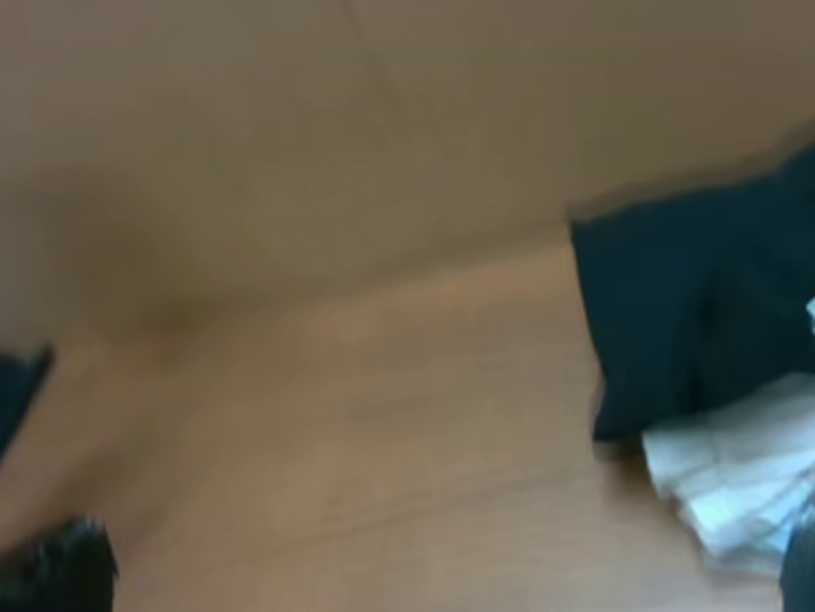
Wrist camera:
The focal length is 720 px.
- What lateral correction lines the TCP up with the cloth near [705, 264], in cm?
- right: 16.4 centimetres
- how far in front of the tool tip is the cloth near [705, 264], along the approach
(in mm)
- 357 millimetres
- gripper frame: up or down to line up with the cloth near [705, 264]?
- down
